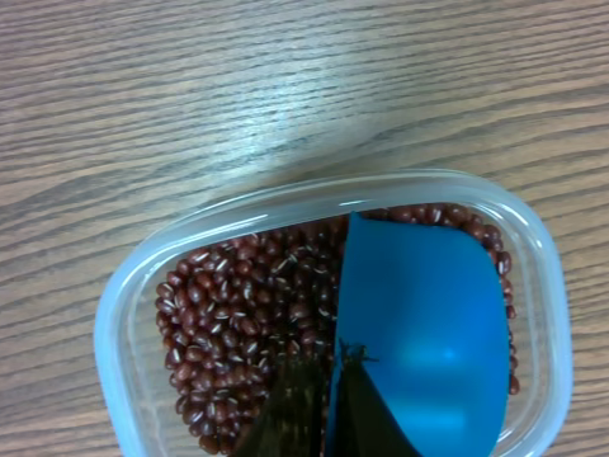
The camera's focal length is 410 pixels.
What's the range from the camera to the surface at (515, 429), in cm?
Roughly 14.8 cm from the viewpoint.
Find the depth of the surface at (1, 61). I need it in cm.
I'd say 19.3 cm.
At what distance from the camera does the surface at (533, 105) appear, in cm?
19.1 cm, roughly.
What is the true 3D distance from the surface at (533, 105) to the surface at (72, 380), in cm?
roughly 26.9 cm
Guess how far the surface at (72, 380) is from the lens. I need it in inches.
Looks like 8.6 in.
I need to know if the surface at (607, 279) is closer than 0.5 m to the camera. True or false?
True.
